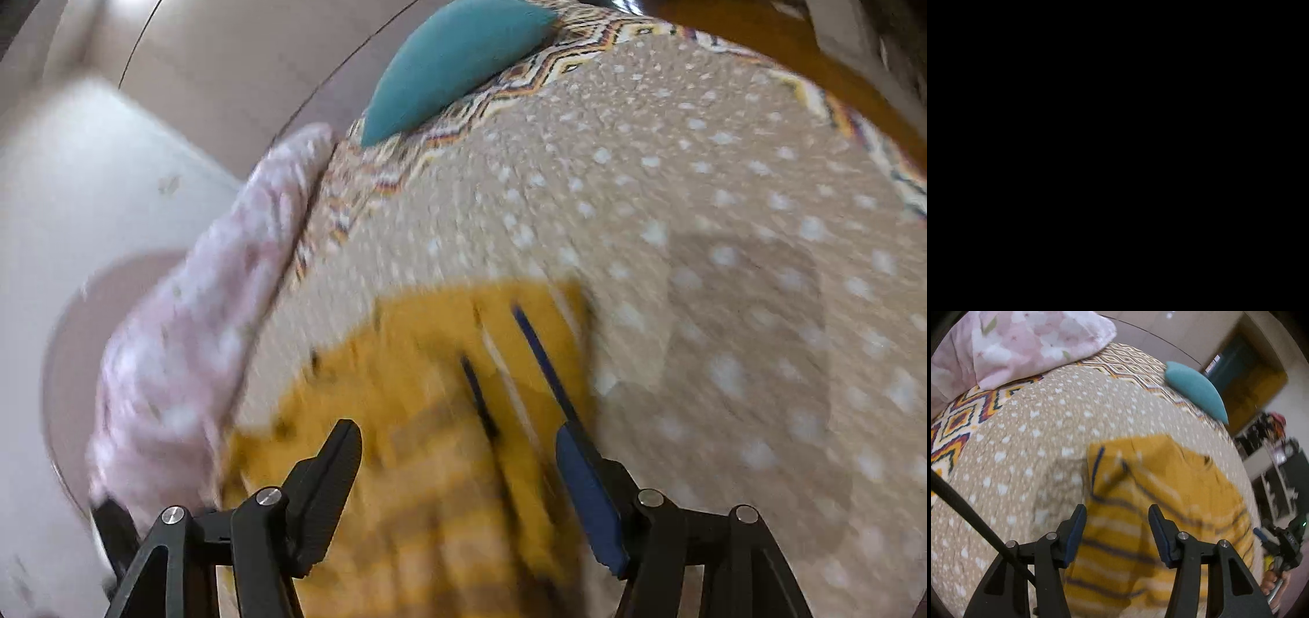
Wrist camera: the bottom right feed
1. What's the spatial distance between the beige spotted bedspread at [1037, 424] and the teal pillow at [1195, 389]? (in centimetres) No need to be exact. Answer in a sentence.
The distance of the beige spotted bedspread at [1037, 424] from the teal pillow at [1195, 389] is about 67 cm.
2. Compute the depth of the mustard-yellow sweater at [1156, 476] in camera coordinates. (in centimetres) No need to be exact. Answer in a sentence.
The z-distance from the camera to the mustard-yellow sweater at [1156, 476] is 17 cm.
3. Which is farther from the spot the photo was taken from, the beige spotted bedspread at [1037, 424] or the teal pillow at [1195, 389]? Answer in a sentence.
Of the beige spotted bedspread at [1037, 424] and the teal pillow at [1195, 389], the camera is farther from the teal pillow.
